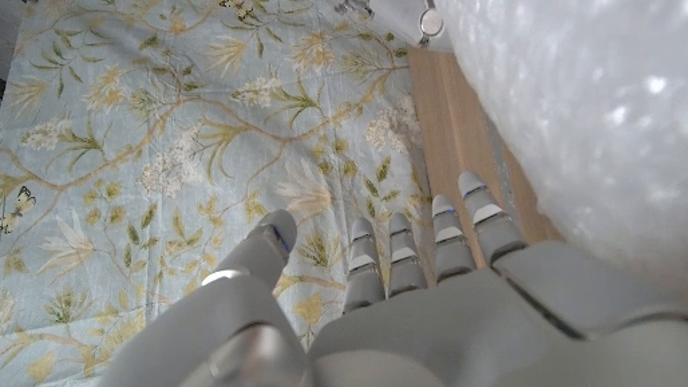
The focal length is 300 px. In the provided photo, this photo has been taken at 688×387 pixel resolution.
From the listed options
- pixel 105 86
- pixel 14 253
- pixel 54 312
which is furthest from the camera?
pixel 105 86

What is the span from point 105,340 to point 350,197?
0.449 meters

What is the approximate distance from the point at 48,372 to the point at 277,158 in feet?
1.549

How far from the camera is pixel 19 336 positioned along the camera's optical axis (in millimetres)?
507

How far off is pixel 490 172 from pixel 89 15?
96.0 centimetres

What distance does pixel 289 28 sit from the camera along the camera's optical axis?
0.692 metres

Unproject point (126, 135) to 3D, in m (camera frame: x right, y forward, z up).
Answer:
(-0.426, 0.629, 0.101)

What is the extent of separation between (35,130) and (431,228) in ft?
2.686

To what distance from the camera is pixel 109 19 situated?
2.523ft

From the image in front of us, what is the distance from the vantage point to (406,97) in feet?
1.985

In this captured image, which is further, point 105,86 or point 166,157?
point 105,86

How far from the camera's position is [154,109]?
63.8cm

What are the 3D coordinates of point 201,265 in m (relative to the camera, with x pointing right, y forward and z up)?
(-0.238, 0.512, -0.114)

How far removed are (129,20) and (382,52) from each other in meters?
0.601

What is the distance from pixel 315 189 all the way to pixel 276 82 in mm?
249

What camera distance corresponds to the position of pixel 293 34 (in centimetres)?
68.5

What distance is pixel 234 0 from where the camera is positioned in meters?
0.744

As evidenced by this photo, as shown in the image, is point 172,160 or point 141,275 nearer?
point 141,275

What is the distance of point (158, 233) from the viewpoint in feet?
1.800

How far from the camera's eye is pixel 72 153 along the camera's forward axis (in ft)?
2.088

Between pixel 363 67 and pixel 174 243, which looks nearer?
pixel 174 243

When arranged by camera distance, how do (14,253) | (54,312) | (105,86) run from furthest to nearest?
1. (105,86)
2. (14,253)
3. (54,312)

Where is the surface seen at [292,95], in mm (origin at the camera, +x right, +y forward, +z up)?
(-102, 633, 181)
